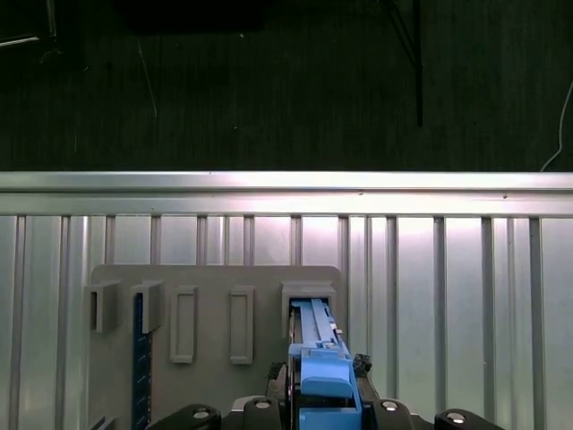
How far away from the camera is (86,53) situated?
1.119 meters

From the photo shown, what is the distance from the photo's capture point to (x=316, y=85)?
3.579 feet

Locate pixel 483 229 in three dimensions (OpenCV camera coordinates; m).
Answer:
(0.164, 0.009, 0.294)

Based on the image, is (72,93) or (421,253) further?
(72,93)

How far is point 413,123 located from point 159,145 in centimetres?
78.6

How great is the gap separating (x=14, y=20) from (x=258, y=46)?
78.2cm

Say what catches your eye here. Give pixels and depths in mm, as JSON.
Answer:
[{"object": "dark floor", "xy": [269, 81], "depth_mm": 1096}]

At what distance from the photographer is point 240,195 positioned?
0.970ft

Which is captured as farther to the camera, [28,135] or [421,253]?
[28,135]

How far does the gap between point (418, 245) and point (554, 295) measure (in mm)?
119

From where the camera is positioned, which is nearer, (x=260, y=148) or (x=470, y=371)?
(x=470, y=371)

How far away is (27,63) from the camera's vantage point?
3.681 ft

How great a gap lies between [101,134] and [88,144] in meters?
0.053

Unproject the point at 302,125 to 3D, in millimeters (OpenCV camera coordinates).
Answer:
(48, -284, 1088)

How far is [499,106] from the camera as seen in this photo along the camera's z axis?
1.083m

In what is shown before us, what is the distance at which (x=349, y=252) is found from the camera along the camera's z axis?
29.3 cm

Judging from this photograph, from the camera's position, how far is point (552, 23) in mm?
1101

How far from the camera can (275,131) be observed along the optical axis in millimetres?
1090
